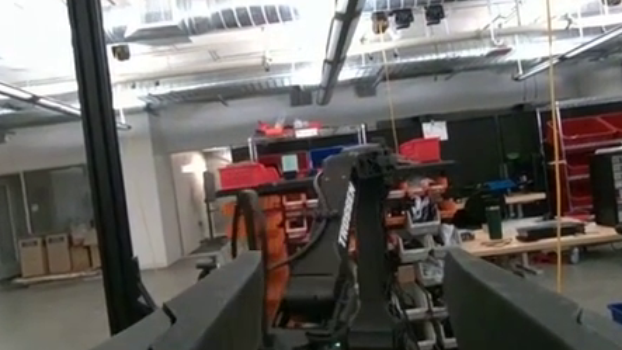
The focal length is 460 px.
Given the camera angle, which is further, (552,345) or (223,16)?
(223,16)

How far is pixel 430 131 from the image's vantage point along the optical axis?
16.160 feet

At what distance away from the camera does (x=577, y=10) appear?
447.3 centimetres

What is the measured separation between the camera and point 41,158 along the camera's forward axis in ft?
17.20

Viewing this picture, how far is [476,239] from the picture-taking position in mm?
2515

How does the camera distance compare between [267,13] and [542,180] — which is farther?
[542,180]

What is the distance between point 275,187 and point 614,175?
1788 millimetres

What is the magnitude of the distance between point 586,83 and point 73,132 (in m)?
6.00

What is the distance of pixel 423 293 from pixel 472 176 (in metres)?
2.79

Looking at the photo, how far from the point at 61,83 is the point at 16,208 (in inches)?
67.73

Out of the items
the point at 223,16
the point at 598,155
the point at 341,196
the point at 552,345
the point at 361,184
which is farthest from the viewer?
the point at 223,16

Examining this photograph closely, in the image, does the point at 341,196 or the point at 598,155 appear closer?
the point at 341,196

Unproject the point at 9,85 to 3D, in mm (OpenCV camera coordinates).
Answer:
(-2920, -867, 4336)

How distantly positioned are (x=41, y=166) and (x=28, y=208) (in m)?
0.53

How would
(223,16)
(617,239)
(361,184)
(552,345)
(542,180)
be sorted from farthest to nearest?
(542,180), (223,16), (617,239), (361,184), (552,345)

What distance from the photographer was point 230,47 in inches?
174.28

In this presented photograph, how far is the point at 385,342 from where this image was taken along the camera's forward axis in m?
0.62

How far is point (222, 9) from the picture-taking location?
3415 millimetres

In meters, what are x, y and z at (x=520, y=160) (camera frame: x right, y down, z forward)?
(2.168, -0.143, 4.685)

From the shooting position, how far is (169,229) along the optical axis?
5222mm

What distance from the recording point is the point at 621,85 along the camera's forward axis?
523.4 cm

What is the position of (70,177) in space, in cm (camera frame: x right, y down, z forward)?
(-284.7, 3.6, 530.7)

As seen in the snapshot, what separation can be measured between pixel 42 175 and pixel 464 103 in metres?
4.97
